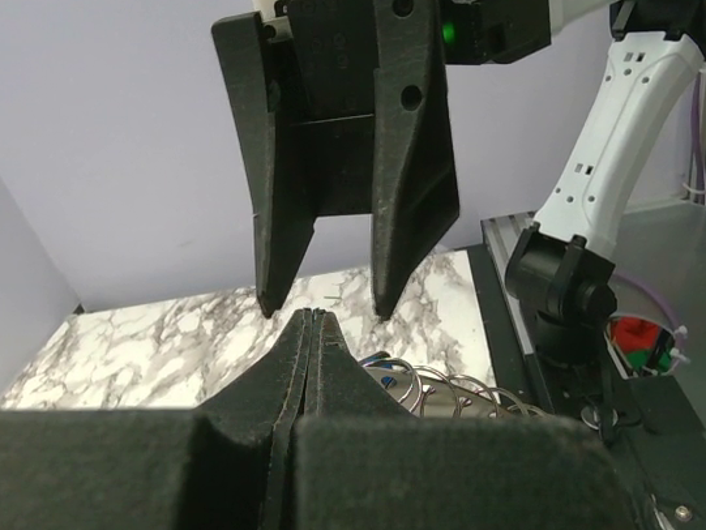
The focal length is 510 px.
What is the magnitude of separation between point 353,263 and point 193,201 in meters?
0.278

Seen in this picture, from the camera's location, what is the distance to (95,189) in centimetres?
81.4

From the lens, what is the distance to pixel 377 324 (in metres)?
0.675

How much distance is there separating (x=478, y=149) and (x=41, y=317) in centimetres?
76.9

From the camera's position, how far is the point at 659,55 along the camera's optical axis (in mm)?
424

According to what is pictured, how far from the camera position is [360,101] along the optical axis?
216 millimetres

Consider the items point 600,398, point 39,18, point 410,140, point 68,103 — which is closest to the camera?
point 410,140

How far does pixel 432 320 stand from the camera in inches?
25.86

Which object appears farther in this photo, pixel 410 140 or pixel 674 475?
pixel 674 475

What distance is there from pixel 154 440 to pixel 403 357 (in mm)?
595

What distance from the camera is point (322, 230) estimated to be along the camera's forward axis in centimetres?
82.5

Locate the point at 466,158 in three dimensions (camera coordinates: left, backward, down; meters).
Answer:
(-0.167, -0.759, -0.157)

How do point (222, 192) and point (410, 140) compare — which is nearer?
point (410, 140)

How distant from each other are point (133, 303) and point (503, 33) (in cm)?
84.5

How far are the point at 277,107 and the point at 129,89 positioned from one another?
2.035ft

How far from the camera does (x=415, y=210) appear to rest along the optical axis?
20.1cm

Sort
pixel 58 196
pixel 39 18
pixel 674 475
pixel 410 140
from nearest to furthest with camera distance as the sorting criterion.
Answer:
pixel 410 140 → pixel 674 475 → pixel 39 18 → pixel 58 196

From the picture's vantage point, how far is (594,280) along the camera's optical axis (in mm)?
456

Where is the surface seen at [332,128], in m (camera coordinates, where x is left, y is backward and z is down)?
(0.009, -0.224, -0.060)

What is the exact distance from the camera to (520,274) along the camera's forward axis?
485 millimetres

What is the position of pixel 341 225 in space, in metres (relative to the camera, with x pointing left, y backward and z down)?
(0.019, -0.818, -0.064)

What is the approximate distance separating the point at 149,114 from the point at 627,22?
614 mm
